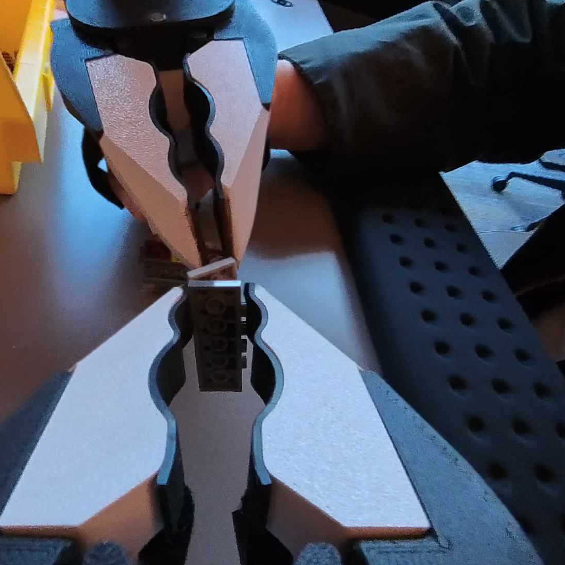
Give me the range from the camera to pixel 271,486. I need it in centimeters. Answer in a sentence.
Pixel 271,486 has a depth from the camera of 6.7 centimeters.
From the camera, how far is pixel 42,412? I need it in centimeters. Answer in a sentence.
Pixel 42,412 is at a depth of 7.5 centimeters.
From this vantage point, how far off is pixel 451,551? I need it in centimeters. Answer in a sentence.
Pixel 451,551 is at a depth of 6.1 centimeters.
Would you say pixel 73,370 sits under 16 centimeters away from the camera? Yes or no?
yes
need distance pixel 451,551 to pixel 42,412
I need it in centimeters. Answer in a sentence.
A string stretched from pixel 451,551 to pixel 42,412 would measure 7.5 centimeters.
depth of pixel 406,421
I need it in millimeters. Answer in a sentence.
From the viewpoint of this photo, pixel 406,421 is 84 millimeters away.
